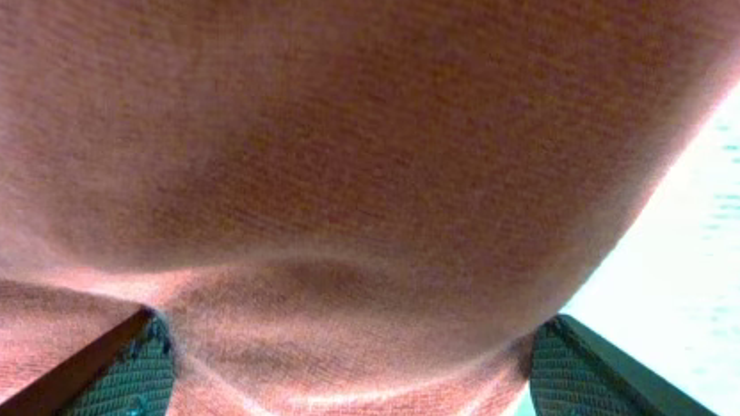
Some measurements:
From the lens, the fabric at pixel (276,75) is about 0.08 m away.
Aiming the end effector at the fabric at pixel (276,75) requires, in the camera image, a move up.
To line the gripper up with the fabric at pixel (276,75), it needs to move 0.01 m left.
